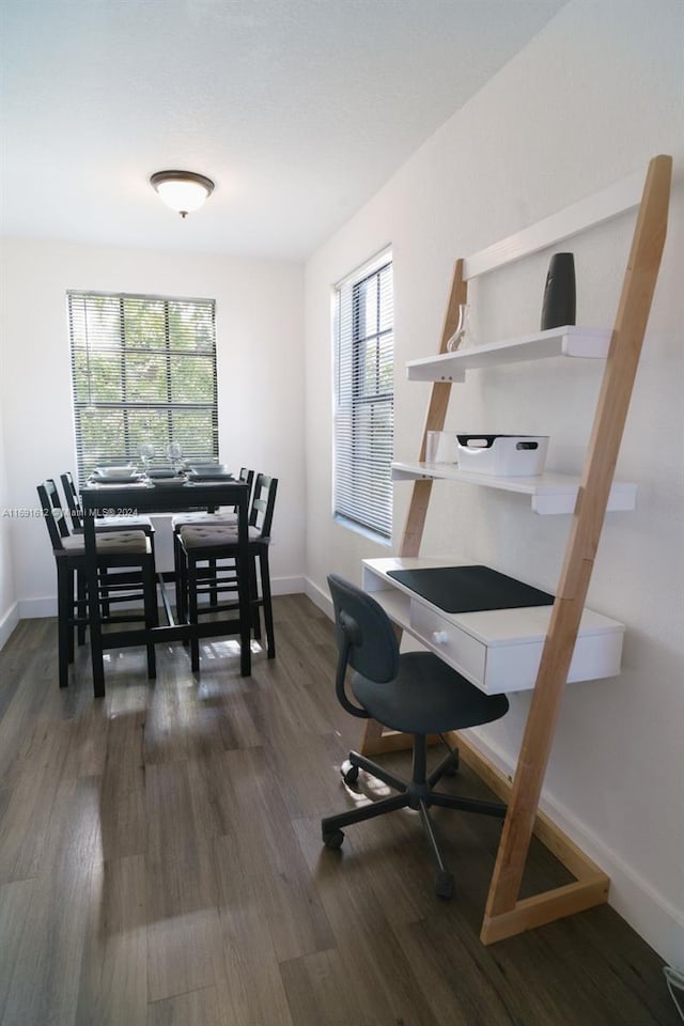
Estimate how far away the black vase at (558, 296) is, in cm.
164.2
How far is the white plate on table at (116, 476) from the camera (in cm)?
313.3
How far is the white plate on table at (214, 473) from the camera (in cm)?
327.3
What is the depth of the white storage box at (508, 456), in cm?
170.0
